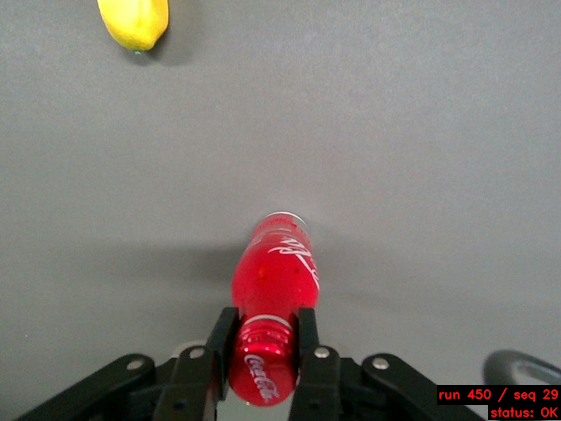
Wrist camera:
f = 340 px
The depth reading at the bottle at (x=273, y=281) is 6.5 in.
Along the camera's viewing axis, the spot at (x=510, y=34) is 10.7 in out.
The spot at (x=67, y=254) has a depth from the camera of 12.4 in.
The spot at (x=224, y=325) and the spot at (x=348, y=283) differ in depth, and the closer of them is the spot at (x=224, y=325).
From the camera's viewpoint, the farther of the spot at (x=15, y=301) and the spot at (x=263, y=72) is the spot at (x=15, y=301).
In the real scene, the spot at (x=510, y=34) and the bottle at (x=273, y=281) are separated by 11.0 in, point to point.
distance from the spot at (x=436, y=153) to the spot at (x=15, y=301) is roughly 16.4 in
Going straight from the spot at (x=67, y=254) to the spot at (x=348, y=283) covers 10.4 in.
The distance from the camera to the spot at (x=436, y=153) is 11.4 in.
